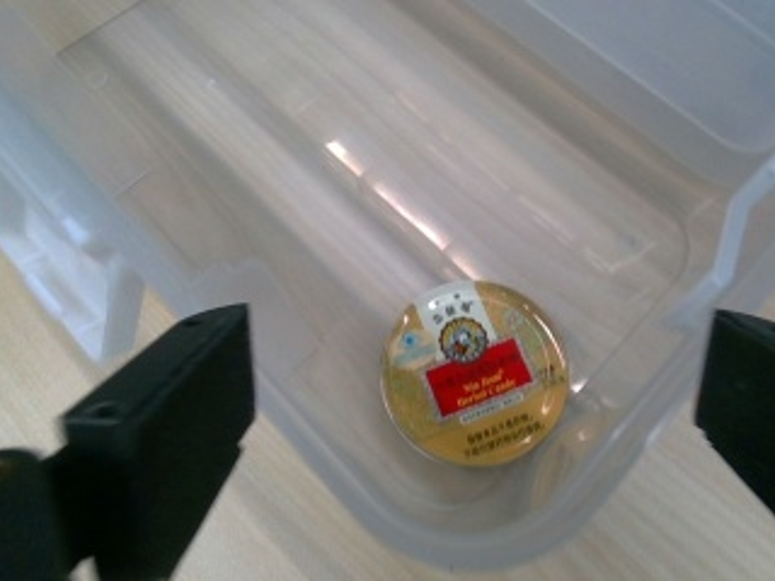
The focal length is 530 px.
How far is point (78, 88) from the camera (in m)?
0.269
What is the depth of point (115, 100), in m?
0.267
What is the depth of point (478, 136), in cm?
26.3
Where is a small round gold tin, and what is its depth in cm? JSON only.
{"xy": [473, 371], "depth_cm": 19.5}
